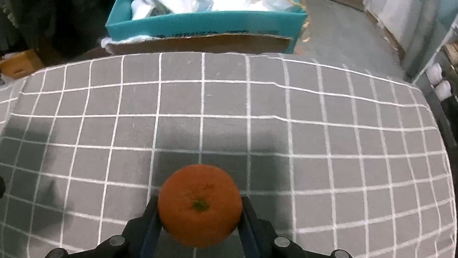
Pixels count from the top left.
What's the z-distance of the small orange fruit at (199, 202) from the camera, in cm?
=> 9.1 cm.
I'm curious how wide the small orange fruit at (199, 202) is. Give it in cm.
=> 4.1 cm.
